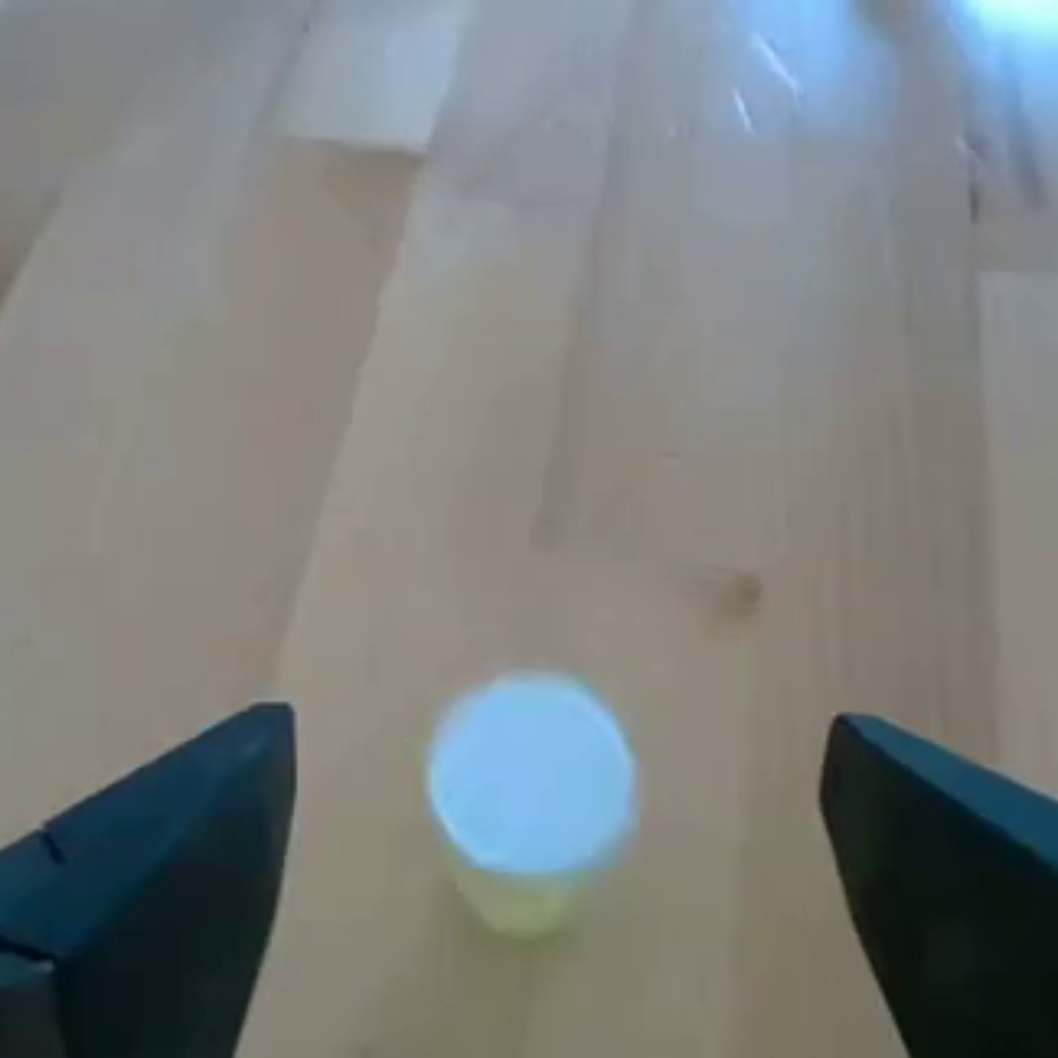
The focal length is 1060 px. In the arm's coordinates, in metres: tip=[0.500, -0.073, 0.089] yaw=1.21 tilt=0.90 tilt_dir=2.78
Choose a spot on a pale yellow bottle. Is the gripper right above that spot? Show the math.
Pale yellow bottle: pixel (533, 769)
Going straight down, the gripper lands at: (548, 847)
Offset right in the image ≈ -0.002 m
Offset up in the image ≈ 0.010 m
Image right, in the arm's axes = (cos(yaw), sin(yaw)) = (cos(1.21), sin(1.21)) = (0.353, 0.936)
Image up, in the arm's axes = (-sin(yaw), cos(yaw)) = (-0.936, 0.353)
Move = offset right × image right + offset up × image up = -0.002 × (0.353, 0.936) + 0.010 × (-0.936, 0.353) = (-0.010, 0.002) m
New position = tip + move = (0.500, -0.073) + (-0.010, 0.002) = (0.490, -0.071) m
Length of the move = √((-0.010)² + 0.002²) = 0.010 m
Lined up (within 0.02 m)? 0.010 < 0.02, so yes
